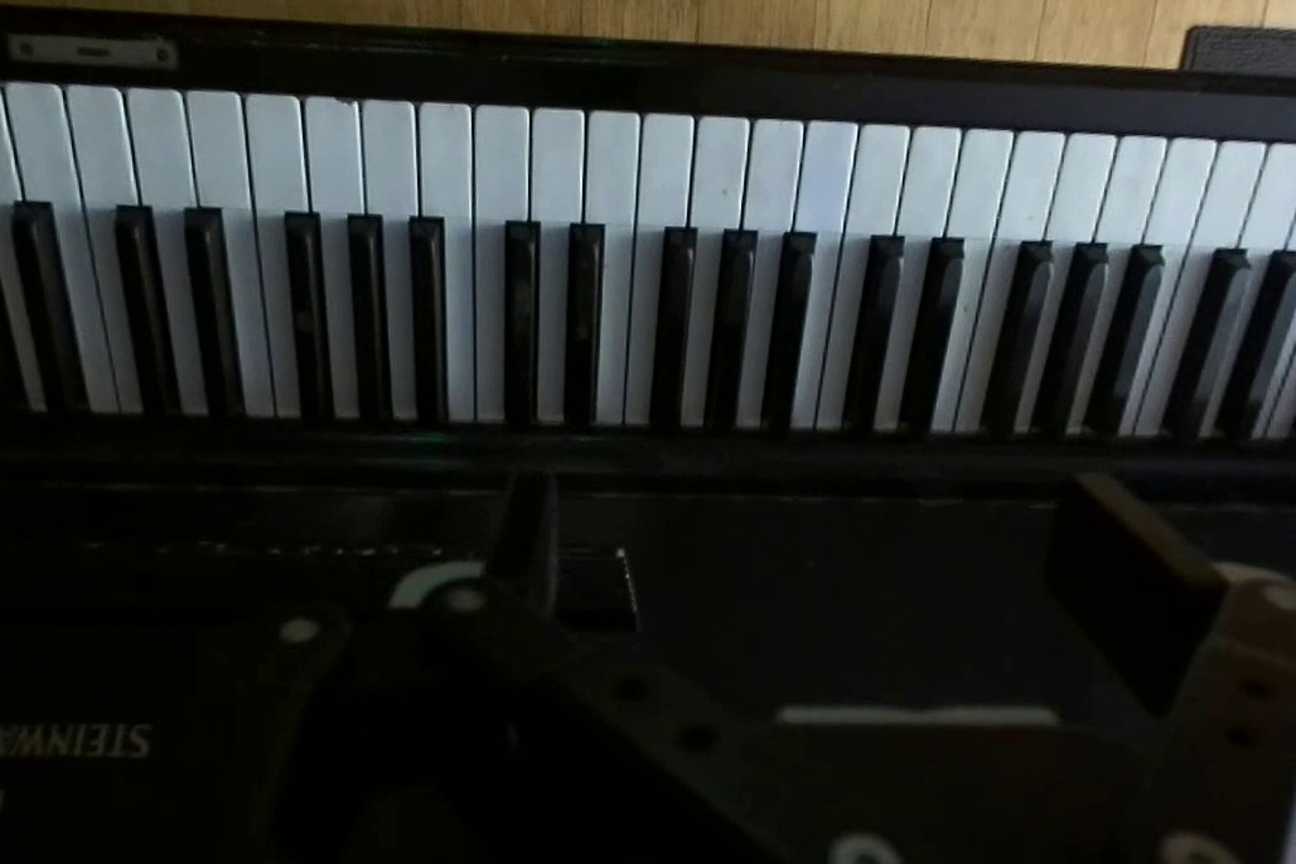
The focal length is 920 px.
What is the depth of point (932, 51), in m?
1.115
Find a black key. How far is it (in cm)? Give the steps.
Location: (1267, 332)
Opposite edges: (1232, 436), (1295, 251)
Apparent size = √((1295 − 1232)² + (436 − 251)²) = 195 px
True size ≈ 9.5 cm
Distance from the camera = focal length × true size / apparent size = 920 × 9.5 / 195 = 44.8 cm
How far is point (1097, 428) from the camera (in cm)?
45.9
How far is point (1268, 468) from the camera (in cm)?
46.5
